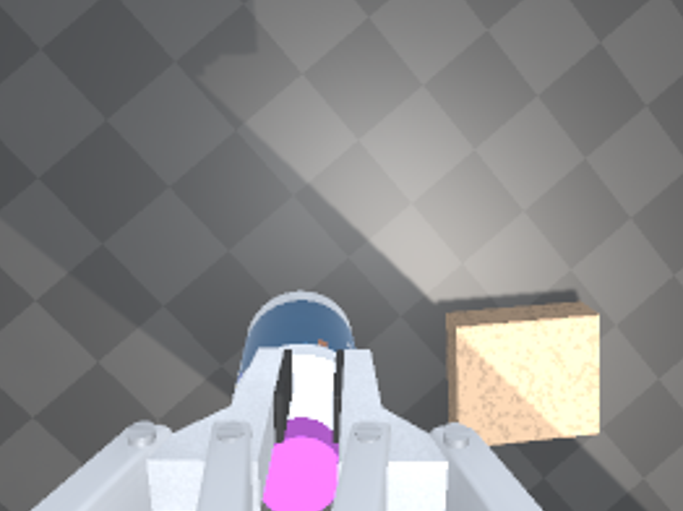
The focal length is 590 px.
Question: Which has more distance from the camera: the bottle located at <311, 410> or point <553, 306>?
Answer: My answer is point <553, 306>.

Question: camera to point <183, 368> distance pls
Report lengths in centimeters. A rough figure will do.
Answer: Around 33 cm.

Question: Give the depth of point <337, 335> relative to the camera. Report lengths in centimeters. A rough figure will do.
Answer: Close to 28 cm.

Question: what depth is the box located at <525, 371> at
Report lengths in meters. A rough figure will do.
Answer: The camera is 0.32 m from the box located at <525, 371>.

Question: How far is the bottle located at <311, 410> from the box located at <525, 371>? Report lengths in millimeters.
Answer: Estimated: 142 mm.

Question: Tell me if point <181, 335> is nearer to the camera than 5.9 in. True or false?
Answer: false

